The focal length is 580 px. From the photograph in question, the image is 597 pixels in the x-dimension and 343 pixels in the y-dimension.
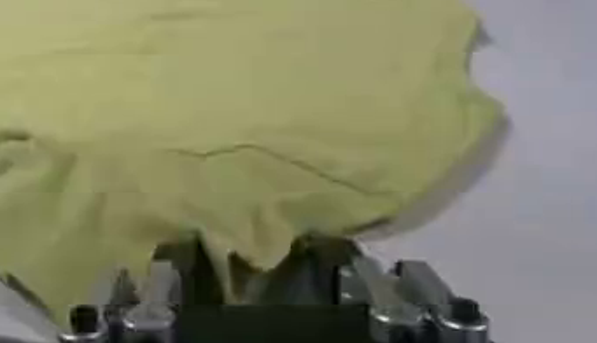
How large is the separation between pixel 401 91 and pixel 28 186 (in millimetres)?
219

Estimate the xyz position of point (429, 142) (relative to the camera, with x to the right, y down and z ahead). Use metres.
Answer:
(0.068, -0.016, 0.311)

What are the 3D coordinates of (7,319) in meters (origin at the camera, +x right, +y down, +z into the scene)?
(-0.104, 0.053, 0.201)

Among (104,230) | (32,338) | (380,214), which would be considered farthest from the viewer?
(380,214)

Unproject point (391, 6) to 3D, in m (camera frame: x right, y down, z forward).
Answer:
(0.077, -0.140, 0.491)

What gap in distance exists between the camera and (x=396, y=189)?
27.6cm

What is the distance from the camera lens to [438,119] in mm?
330

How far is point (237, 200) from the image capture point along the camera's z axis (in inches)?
9.98

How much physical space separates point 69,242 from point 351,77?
214 mm

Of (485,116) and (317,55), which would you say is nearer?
(485,116)

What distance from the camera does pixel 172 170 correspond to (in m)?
0.269

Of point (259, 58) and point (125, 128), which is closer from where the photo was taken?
point (125, 128)

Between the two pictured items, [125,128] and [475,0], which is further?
[475,0]

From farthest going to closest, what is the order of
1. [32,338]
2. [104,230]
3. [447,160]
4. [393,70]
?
[393,70], [447,160], [104,230], [32,338]

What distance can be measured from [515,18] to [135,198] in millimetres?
378

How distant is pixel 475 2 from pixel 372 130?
0.893 ft

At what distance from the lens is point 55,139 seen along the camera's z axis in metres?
0.289

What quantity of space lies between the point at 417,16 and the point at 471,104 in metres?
0.148

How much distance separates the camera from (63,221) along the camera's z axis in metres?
0.234

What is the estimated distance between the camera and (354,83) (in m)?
0.366

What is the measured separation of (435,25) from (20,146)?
0.316 meters

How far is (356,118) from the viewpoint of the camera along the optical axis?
0.329m

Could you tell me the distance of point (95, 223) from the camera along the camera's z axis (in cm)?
23.3
